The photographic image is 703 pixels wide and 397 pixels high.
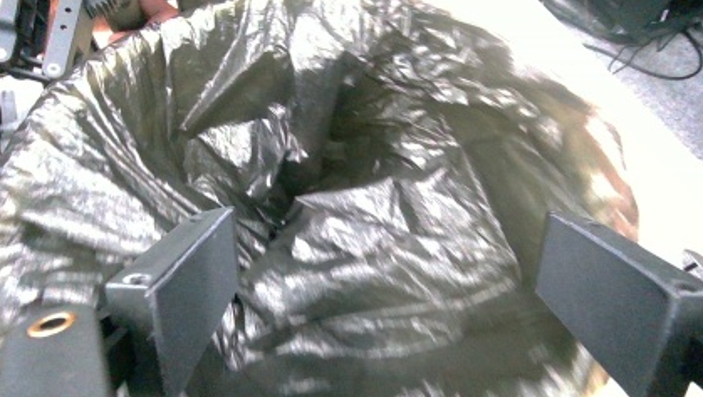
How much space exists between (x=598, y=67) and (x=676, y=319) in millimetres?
487

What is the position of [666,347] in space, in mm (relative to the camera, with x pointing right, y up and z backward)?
(53, -25, -61)

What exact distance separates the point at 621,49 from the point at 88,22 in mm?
1849

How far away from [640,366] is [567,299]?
21mm

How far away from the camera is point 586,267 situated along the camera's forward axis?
0.08 meters

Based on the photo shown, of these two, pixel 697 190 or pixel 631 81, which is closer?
pixel 697 190

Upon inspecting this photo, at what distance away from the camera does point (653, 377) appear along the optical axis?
0.209 feet

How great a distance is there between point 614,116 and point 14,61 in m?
0.52

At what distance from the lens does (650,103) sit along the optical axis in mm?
1354

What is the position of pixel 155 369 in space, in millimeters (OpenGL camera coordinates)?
(-34, -30, -63)

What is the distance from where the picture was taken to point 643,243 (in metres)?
0.34

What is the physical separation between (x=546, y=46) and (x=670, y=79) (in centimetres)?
140.9

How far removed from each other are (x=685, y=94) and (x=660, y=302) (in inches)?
72.40

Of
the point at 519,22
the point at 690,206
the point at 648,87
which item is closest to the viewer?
the point at 690,206

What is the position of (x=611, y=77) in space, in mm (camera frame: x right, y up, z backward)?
(311, 144, -433)

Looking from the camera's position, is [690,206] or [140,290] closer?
[140,290]

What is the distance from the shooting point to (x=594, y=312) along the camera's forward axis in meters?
0.08

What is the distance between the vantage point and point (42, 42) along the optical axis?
0.19m

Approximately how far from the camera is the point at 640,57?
57.19 inches

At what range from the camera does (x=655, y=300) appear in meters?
0.06

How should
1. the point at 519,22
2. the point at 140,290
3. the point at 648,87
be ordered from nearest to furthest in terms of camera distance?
1. the point at 140,290
2. the point at 519,22
3. the point at 648,87

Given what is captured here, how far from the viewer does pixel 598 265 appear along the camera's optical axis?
7.6cm
